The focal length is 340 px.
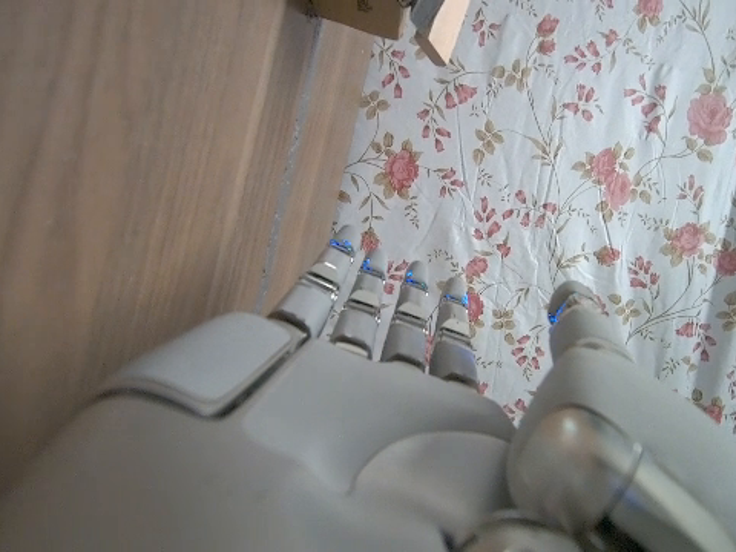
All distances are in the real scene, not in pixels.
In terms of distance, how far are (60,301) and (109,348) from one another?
0.104 ft

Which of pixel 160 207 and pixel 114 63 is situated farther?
pixel 160 207

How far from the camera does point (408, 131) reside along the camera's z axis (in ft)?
1.875

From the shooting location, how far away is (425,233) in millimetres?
578

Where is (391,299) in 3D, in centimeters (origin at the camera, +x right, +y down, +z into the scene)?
(4.5, 3.8, 58.3)

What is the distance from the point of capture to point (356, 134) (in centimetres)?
57.5

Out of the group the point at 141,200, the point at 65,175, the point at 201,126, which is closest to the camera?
the point at 65,175

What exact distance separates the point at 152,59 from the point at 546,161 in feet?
1.927

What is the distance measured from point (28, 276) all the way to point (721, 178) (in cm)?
86.8

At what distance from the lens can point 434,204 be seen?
57.5 centimetres

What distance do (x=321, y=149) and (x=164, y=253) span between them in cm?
25.1

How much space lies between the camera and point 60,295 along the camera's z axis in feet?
0.397

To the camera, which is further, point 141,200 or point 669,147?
point 669,147

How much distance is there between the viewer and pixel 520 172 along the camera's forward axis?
565mm

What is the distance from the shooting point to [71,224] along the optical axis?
11.9 centimetres

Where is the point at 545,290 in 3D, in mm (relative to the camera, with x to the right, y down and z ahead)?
(321, 24, 572)

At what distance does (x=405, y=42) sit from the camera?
56.5 centimetres

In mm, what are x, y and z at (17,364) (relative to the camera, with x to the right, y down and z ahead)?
(-96, 23, 112)

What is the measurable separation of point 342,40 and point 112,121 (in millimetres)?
312

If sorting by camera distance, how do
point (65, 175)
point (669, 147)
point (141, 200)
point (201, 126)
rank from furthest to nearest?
point (669, 147)
point (201, 126)
point (141, 200)
point (65, 175)

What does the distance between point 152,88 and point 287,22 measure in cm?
13.2

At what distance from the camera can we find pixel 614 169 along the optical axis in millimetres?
553

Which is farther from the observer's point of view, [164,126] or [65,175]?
[164,126]
